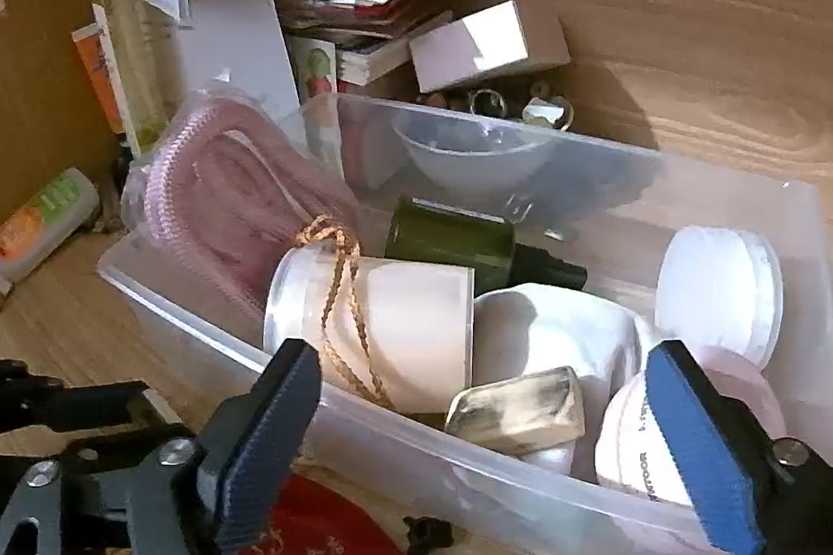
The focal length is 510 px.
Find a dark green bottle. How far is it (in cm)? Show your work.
Location: (426, 230)
Endpoints: (475, 282), (501, 219)
Apparent size = √((501 − 475)² + (282 − 219)²) = 68 px
Actual size ≈ 3.0 cm
Distance = focal length × actual size / apparent size = 510 × 3.0 / 68 = 22.5 cm
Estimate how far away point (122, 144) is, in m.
0.372
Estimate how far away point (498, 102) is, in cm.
29.0
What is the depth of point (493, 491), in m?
0.125
